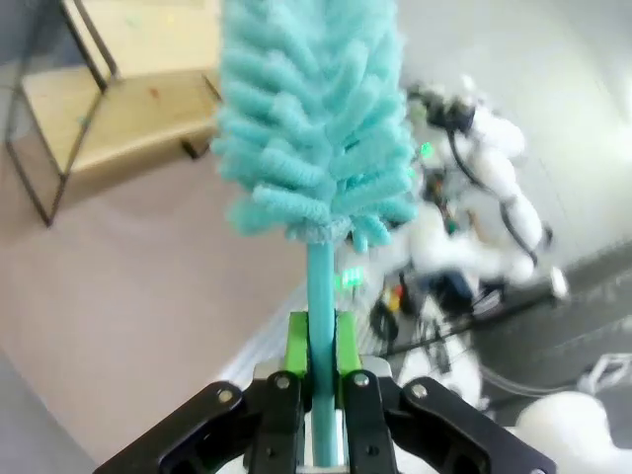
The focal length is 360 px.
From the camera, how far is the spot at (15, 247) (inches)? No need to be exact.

About 17 in from the camera.

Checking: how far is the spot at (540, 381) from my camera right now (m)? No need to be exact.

Roughly 2.54 m.

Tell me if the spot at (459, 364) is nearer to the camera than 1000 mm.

No

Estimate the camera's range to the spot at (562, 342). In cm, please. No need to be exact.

It's 269 cm away.

